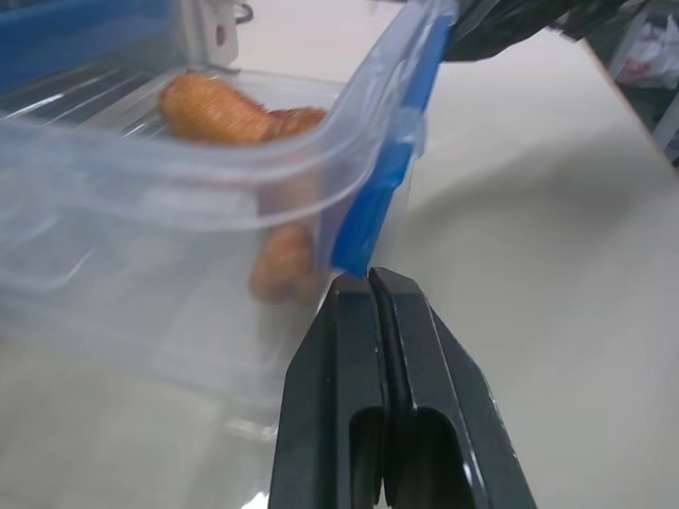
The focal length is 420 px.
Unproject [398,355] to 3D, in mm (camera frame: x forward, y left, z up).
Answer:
(65, -9, -15)

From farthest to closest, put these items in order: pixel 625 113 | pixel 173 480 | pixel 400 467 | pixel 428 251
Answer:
pixel 625 113, pixel 428 251, pixel 173 480, pixel 400 467

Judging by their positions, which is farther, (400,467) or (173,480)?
(173,480)

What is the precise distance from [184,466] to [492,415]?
10.1 centimetres

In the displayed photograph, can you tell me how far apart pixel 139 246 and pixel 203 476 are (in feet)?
0.30

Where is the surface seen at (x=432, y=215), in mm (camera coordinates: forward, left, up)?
(215, -48, 21)

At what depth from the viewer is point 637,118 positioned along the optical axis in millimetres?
332

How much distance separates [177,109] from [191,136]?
13 mm

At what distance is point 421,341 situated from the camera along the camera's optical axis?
67mm

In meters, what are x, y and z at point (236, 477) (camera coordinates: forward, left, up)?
(0.121, 0.030, -0.065)

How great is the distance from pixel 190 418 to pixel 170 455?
0.01 metres

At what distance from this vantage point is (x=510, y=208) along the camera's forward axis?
0.22 meters

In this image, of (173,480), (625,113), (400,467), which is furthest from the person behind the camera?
(625,113)

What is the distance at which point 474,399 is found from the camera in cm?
6.1

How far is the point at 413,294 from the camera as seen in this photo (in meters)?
0.08

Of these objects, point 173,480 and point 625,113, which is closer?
point 173,480

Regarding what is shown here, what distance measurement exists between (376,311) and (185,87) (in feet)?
0.54

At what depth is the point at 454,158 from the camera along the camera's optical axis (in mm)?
259

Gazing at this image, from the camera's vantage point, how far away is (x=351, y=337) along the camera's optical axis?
0.217 ft

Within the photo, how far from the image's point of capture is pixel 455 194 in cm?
23.1

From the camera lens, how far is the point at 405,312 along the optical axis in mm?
72

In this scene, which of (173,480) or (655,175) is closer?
(173,480)
